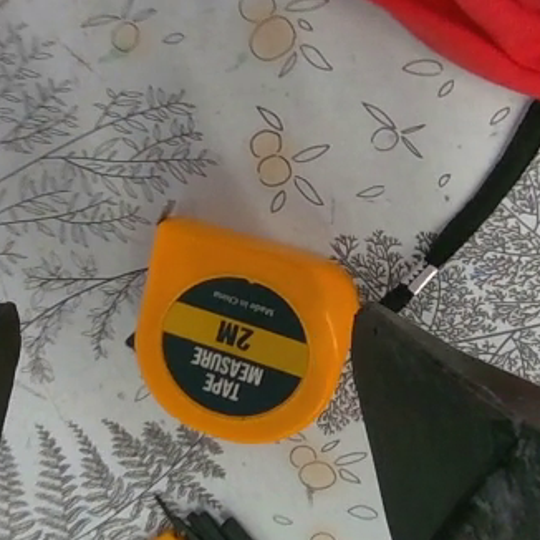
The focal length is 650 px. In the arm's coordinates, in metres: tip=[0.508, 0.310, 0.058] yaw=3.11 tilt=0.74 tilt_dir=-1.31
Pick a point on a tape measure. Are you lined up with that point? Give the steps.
Tape measure: at (244, 323)
Spot straight below the gripper: (212, 290)
Error right in the image ≈ 0.008 m
Error up in the image ≈ -0.009 m
Image right, in the arm's axes = (cos(yaw), sin(yaw)) = (cos(3.11), sin(3.11)) = (-1.000, 0.032)
Image up, in the arm's axes = (-sin(yaw), cos(yaw)) = (-0.032, -1.000)
Move = error right × image right + error up × image up = 0.008 × (-1.000, 0.032) + (-0.009) × (-0.032, -1.000) = (-0.008, 0.009) m
New position = tip + move = (0.508, 0.310) + (-0.008, 0.009) = (0.500, 0.319) m
Length of the move = √((-0.008)² + 0.009²) = 0.012 m
Lined up (within 0.02 m)? 0.012 < 0.02, so yes
